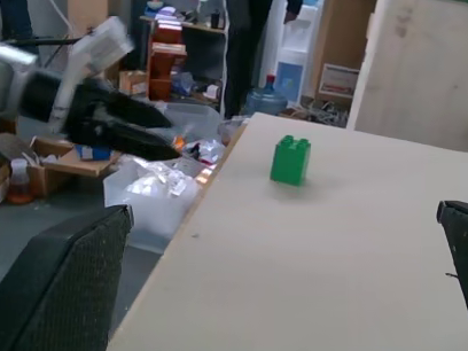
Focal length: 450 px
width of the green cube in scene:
3.4 cm
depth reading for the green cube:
46.7 cm
